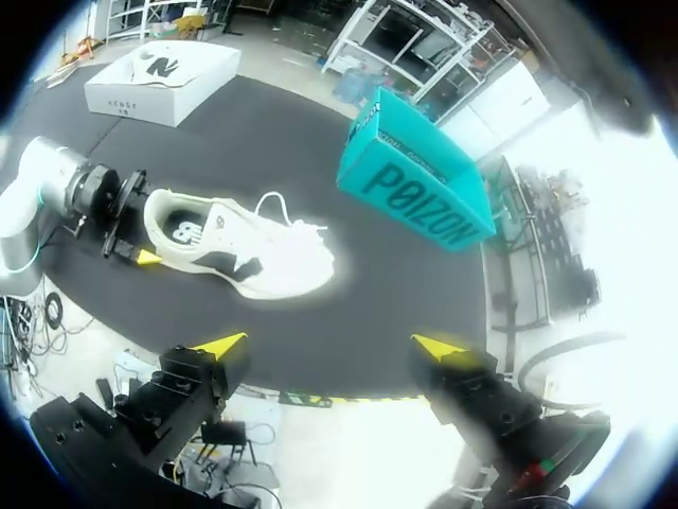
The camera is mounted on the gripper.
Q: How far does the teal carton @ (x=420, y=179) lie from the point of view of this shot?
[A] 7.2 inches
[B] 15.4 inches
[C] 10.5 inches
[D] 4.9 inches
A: B
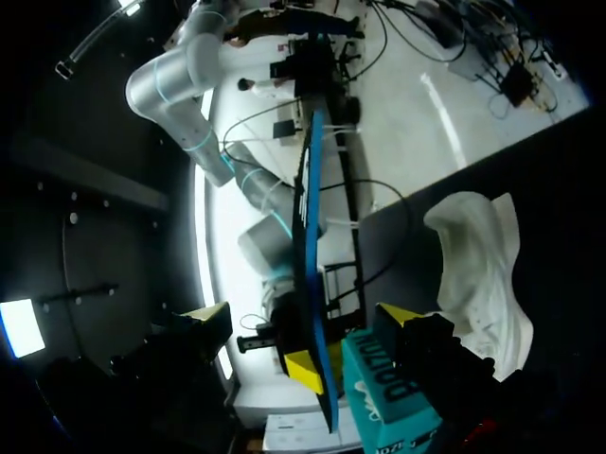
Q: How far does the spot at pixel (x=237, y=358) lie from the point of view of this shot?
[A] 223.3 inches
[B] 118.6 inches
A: B
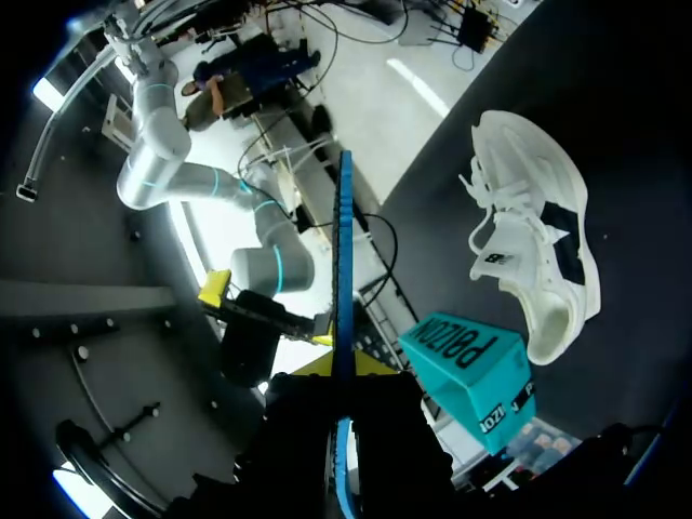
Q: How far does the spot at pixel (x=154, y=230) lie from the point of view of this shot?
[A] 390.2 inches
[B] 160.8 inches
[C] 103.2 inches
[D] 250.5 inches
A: C
